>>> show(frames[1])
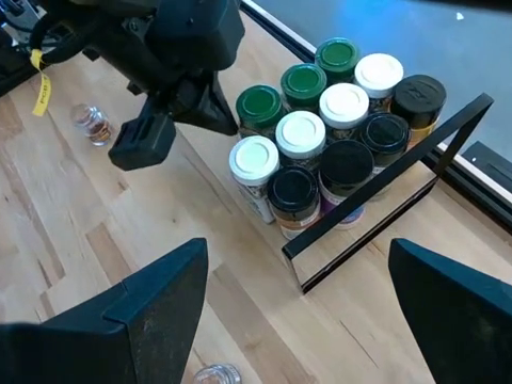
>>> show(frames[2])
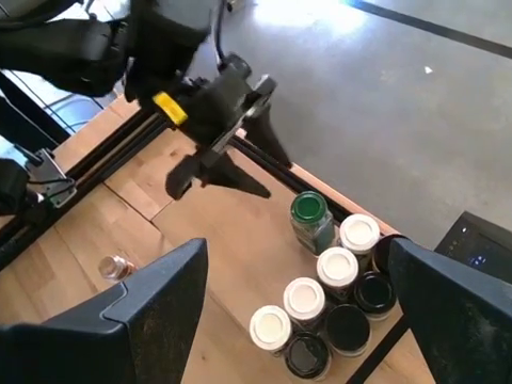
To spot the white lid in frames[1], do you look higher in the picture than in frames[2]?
Yes

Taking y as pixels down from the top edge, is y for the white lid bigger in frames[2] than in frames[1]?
Yes

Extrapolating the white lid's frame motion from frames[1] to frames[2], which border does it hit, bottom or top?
Bottom

